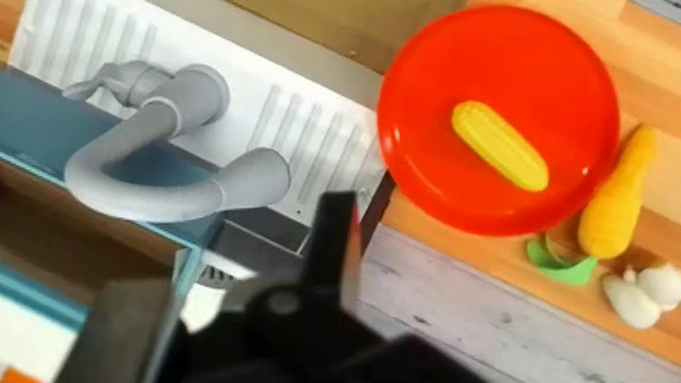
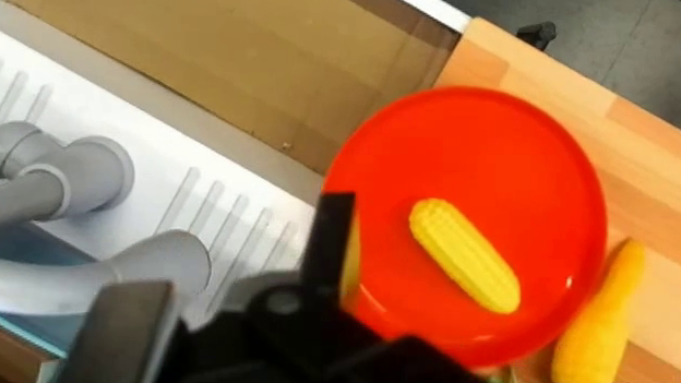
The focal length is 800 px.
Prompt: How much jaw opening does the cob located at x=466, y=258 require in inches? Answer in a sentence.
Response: The span of the cob located at x=466, y=258 from edge to edge is 1.4 inches.

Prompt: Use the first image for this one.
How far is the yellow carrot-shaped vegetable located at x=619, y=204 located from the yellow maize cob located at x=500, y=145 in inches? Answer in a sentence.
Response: The yellow carrot-shaped vegetable located at x=619, y=204 and the yellow maize cob located at x=500, y=145 sit about 4.0 inches from each other.

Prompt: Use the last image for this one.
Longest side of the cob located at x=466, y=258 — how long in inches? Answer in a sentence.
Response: The estimate for the length of the cob located at x=466, y=258 is 3.8 inches.

